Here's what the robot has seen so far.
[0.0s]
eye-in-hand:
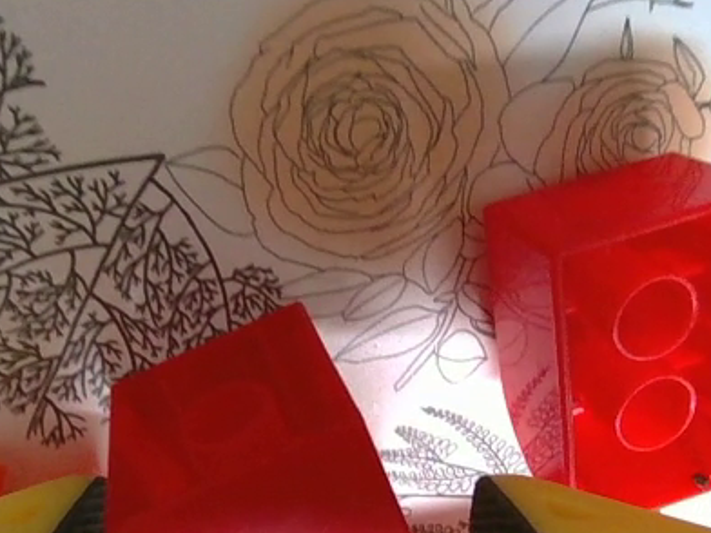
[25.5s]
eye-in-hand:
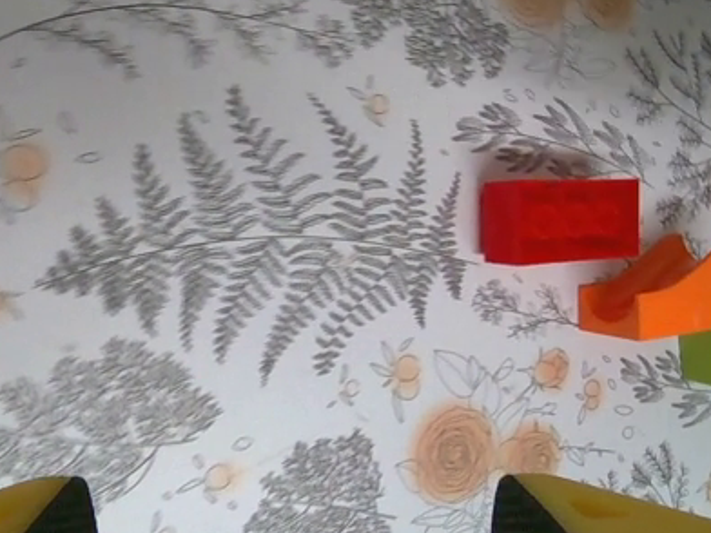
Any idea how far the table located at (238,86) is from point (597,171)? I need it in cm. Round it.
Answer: 17
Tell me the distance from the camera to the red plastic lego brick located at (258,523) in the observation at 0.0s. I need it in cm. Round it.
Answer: 8
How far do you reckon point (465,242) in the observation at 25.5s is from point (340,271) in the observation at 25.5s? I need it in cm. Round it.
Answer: 6
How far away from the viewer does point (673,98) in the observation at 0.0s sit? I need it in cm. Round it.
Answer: 11
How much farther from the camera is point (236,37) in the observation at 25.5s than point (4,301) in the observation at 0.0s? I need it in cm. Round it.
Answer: 14
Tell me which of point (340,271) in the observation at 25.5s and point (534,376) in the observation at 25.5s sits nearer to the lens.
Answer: point (340,271) in the observation at 25.5s
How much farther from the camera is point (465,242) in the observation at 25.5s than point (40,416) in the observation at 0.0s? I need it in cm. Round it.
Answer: 18
